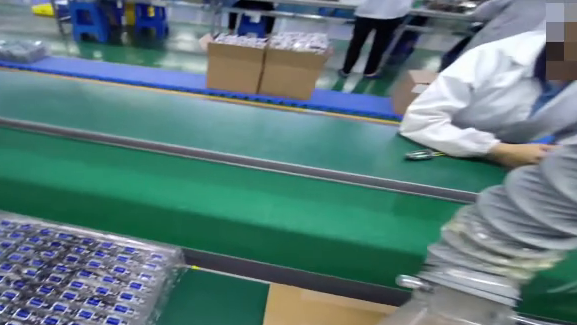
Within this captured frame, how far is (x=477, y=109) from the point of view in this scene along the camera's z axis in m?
1.018

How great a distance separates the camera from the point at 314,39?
264.3 cm

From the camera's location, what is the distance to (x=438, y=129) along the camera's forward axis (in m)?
1.012

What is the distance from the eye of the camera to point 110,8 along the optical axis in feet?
14.862

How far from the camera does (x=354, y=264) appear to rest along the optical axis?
1.744ft

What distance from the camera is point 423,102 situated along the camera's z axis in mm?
1015

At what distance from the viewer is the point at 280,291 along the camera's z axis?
0.444 metres
